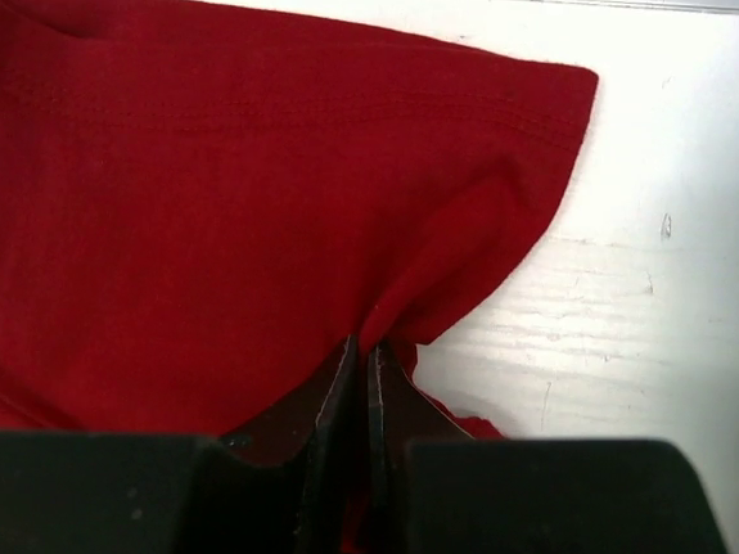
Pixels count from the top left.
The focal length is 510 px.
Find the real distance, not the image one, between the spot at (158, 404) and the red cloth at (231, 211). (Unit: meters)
0.059
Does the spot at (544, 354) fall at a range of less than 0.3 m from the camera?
yes
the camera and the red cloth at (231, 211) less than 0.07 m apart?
no
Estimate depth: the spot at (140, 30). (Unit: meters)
0.165
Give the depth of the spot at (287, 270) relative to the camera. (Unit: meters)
0.147
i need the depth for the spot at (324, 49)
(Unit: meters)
0.156
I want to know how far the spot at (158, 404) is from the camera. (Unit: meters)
0.143
